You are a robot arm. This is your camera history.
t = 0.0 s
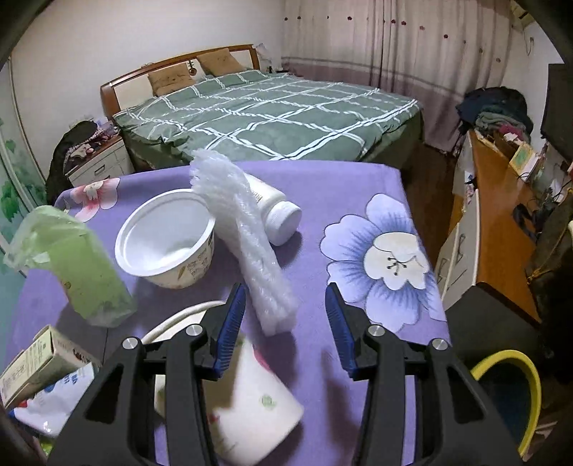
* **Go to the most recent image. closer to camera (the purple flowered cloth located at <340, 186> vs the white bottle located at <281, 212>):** The white bottle
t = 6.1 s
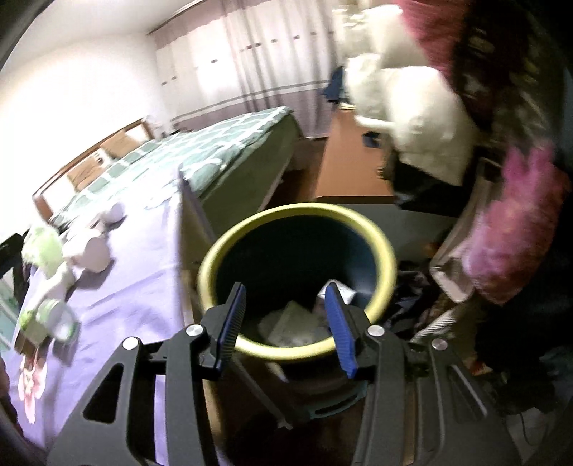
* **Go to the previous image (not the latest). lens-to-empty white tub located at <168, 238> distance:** 18.8 cm
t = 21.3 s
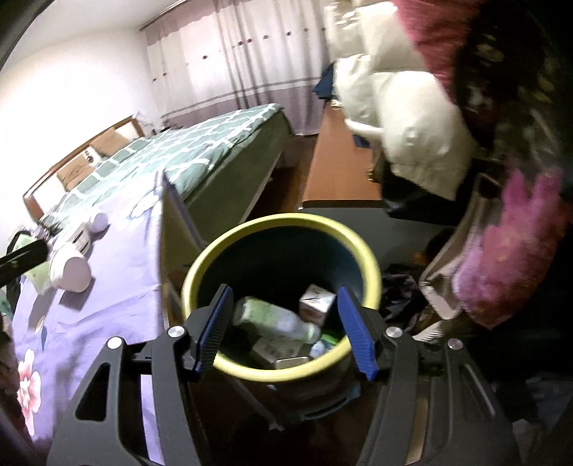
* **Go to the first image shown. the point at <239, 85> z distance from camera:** 179.0 cm
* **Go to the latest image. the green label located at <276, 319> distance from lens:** 33.7 cm
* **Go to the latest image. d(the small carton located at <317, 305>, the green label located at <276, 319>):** 7.3 cm
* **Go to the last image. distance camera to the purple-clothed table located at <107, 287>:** 21.5 cm
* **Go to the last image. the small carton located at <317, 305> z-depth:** 35.3 cm
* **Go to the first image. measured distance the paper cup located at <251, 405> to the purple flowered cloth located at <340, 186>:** 22.5 cm
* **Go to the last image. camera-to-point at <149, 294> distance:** 19.0 cm
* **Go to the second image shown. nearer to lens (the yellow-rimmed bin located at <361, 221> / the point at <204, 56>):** The yellow-rimmed bin located at <361, 221>
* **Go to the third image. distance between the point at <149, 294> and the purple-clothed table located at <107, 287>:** 9.7 cm
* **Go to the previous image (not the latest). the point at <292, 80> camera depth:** 232.7 cm
